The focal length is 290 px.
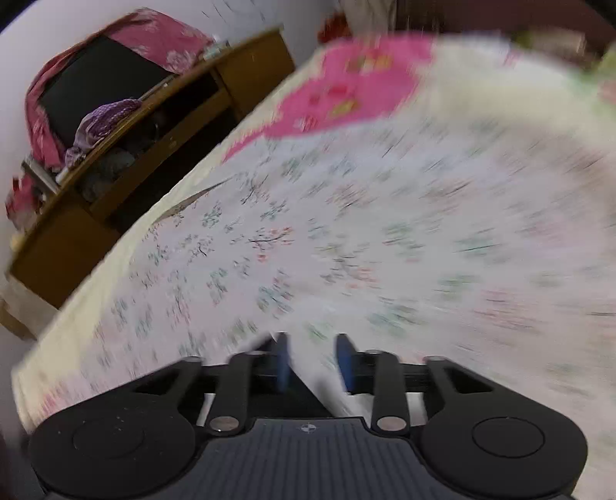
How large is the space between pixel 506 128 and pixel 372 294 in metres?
0.312

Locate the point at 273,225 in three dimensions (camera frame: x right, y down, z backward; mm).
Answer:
(-49, -51, -339)

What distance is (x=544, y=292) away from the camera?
0.179 metres

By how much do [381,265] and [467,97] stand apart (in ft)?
1.161

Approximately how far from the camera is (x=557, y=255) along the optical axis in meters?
0.188

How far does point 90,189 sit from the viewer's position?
0.629 metres

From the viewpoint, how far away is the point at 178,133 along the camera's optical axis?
768mm

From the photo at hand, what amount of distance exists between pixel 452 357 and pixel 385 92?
0.492m

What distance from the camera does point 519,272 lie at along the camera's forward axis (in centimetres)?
19.8

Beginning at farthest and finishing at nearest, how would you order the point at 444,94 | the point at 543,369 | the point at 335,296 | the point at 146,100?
the point at 146,100, the point at 444,94, the point at 335,296, the point at 543,369

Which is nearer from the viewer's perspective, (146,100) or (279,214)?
(279,214)

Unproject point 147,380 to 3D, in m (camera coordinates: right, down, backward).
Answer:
(-0.049, 0.033, -0.068)

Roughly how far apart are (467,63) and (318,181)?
455mm

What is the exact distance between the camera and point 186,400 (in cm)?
6.5

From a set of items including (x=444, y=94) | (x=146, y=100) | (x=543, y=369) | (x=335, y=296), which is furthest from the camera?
(x=146, y=100)

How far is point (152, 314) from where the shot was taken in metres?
0.333

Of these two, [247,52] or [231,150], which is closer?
[231,150]

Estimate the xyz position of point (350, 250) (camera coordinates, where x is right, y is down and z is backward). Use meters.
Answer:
(0.036, -0.016, -0.278)

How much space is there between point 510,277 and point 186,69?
50.65 inches

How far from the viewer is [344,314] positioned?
24.4 cm

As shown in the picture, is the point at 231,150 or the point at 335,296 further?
the point at 231,150

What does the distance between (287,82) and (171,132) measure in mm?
406

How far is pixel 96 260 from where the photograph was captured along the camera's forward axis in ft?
2.296
